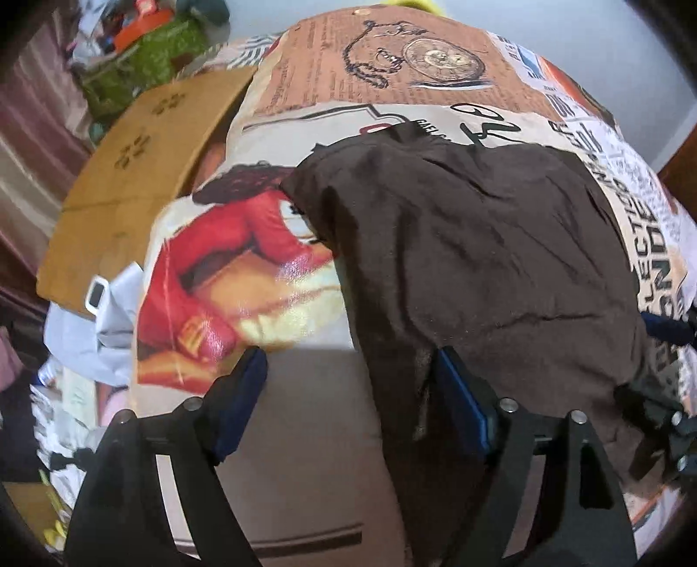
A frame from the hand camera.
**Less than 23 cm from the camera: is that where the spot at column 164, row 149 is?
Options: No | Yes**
No

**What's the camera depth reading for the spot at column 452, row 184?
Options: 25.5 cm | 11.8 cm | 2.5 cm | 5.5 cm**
11.8 cm

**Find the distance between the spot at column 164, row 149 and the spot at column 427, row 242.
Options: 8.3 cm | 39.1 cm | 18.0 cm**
39.1 cm

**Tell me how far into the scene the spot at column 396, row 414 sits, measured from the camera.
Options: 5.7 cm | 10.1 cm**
10.1 cm

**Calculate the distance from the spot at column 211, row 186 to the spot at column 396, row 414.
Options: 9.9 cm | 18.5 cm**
18.5 cm

